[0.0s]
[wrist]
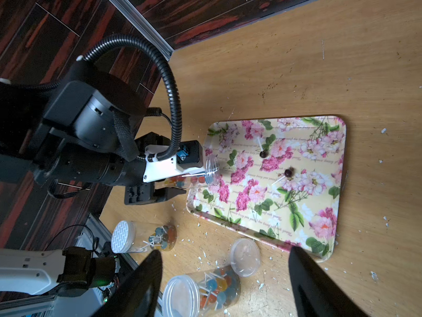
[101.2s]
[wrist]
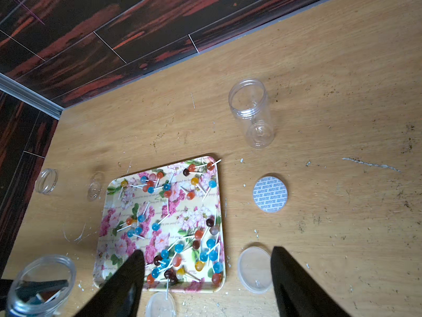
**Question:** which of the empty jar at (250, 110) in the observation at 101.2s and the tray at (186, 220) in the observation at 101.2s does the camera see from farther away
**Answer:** It would be the tray.

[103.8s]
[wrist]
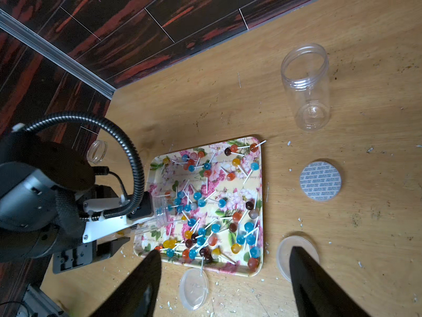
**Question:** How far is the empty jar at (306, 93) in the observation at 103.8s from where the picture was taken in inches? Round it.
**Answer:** Close to 9 in.

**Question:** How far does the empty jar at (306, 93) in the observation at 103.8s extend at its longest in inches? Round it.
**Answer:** I make the empty jar at (306, 93) in the observation at 103.8s about 5 in.

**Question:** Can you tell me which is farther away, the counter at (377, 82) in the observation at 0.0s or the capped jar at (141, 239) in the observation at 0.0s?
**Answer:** The capped jar is the farther one.

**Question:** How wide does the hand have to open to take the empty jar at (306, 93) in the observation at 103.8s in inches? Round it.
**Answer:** Looks like 2 in.

